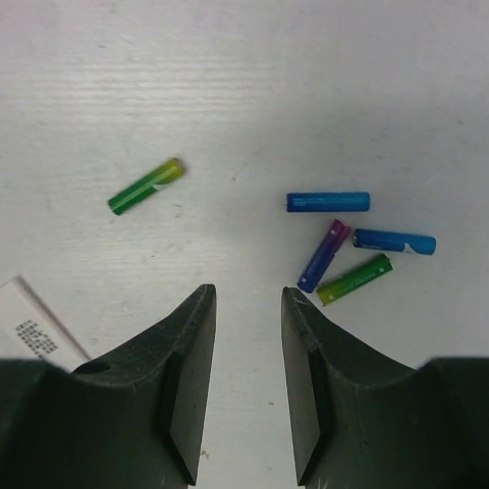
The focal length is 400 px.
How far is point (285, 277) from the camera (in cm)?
22.8
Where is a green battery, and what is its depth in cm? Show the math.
Location: (380, 265)
Opposite edges: (320, 297), (389, 260)
Apparent span = sqrt((389 - 320)**2 + (297 - 260)**2) = 78 px
True span ~ 4.2 cm
Distance from the camera = focal length * true span / apparent span = 400 * 4.2 / 78 = 21.5 cm
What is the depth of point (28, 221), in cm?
22.0
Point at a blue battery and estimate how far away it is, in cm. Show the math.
Location: (310, 201)
Opposite edges: (286, 202), (369, 201)
Apparent span = sqrt((369 - 286)**2 + (202 - 201)**2) = 83 px
True span ~ 4.2 cm
Distance from the camera = focal length * true span / apparent span = 400 * 4.2 / 83 = 20.2 cm
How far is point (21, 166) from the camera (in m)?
0.211
